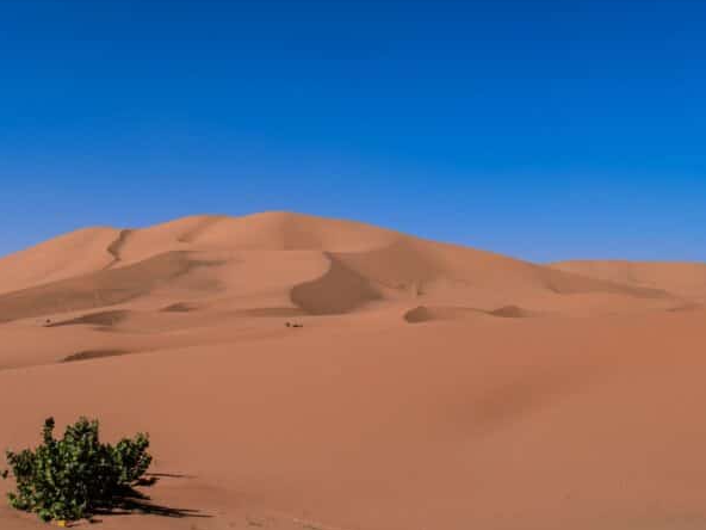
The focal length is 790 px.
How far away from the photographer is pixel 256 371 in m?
17.0

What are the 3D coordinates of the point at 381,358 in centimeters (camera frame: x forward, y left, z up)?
(1693, -56, -196)

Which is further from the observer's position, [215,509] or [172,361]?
[172,361]

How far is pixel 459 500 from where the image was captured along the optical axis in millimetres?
10531

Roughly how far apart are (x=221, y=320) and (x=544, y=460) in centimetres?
2511

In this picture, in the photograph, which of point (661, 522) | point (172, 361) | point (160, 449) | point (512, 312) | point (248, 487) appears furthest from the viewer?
point (512, 312)

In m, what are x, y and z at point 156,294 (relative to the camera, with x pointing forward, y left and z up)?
(47.26, 11.88, -1.79)

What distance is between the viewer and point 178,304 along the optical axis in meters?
42.2

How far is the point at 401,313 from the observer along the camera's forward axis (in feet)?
114

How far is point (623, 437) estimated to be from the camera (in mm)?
12126

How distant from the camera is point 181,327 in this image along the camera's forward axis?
34.3 metres

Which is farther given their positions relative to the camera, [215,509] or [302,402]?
[302,402]

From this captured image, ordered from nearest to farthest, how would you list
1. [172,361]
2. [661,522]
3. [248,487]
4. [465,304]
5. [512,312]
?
[661,522]
[248,487]
[172,361]
[512,312]
[465,304]

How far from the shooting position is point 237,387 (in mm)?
16072

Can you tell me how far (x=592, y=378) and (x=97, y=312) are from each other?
29722 millimetres

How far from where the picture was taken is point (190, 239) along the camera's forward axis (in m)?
66.8

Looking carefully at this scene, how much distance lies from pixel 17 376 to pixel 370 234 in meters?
50.9

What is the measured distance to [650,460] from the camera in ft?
37.2

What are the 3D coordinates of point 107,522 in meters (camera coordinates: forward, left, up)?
(8.06, 2.51, -2.62)

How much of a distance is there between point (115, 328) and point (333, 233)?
3599 centimetres

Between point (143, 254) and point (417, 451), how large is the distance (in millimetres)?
49677

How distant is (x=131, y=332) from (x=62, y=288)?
599 inches

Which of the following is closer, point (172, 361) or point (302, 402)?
point (302, 402)
